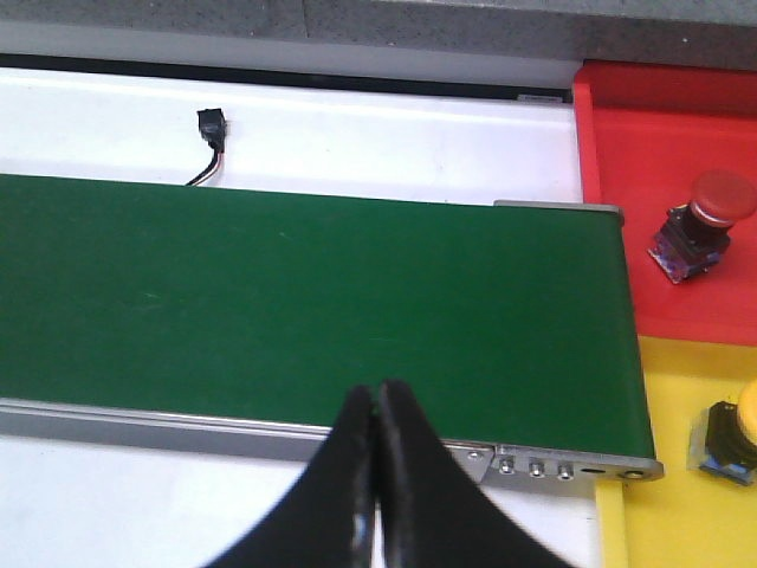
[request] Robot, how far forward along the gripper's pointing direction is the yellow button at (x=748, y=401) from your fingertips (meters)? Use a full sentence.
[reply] Moving straight along its axis, the tool tip reaches the level of the yellow button at (x=748, y=401) after 0.150 m.
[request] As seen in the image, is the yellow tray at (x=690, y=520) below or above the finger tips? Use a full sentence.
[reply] In the image, the yellow tray at (x=690, y=520) is below the finger tips.
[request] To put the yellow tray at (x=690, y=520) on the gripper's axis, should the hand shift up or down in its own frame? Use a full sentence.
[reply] In the gripper's frame, the vertical direction toward the yellow tray at (x=690, y=520) is down.
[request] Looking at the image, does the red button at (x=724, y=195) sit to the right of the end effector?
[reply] yes
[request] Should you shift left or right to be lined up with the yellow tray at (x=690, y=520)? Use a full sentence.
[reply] The side of the gripper that the yellow tray at (x=690, y=520) is on is the right.
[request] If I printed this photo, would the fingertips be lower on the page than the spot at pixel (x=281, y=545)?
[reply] No.
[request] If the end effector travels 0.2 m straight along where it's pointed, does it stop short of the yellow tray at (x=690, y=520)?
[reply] no
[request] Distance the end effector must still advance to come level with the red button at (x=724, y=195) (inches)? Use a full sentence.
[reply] The gripper's remaining advance to be level with the red button at (x=724, y=195) is 9.7 in.
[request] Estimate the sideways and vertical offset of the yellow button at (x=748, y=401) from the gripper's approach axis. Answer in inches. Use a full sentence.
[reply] The alignment correction needed for the yellow button at (x=748, y=401) in the gripper frame is 7.0 in to the right and 3.5 in down.
